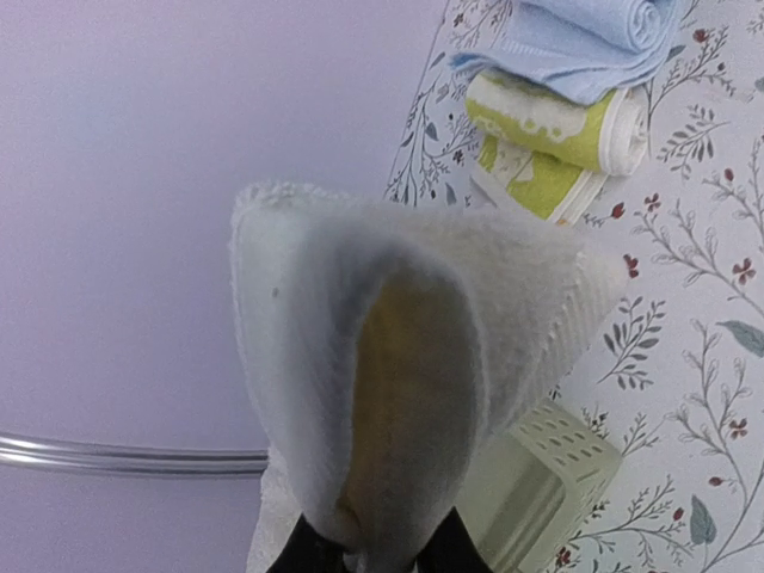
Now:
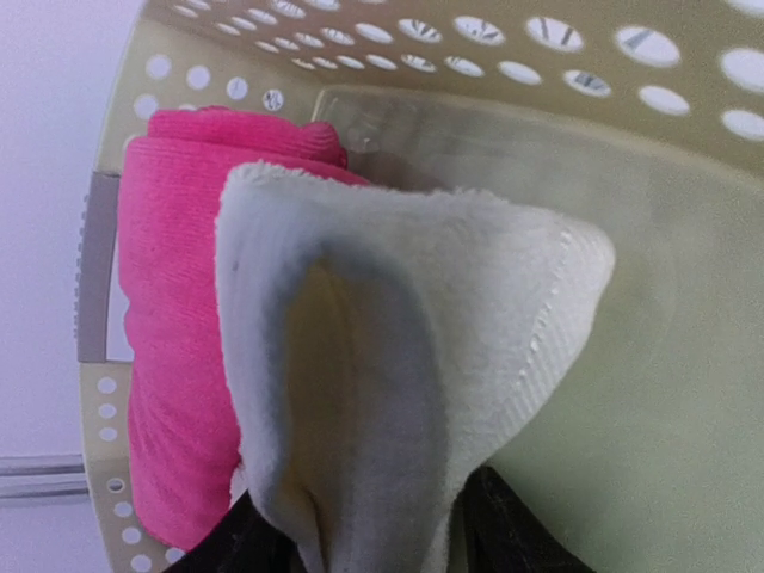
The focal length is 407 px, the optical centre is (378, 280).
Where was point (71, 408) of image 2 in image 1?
[260, 423]
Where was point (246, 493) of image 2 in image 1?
on the gripper
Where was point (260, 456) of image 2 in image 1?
moved
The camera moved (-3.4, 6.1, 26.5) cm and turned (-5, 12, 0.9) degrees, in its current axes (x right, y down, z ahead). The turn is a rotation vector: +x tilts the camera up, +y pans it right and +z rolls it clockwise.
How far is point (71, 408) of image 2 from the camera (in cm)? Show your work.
Same point in image 1: (260, 423)
Lens distortion: too large to triangulate
Depth by eye ≈ 24.8 cm
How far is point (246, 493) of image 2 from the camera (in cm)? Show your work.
Same point in image 1: it moves with the camera, so can't triangulate
Depth by eye ≈ 7.8 cm
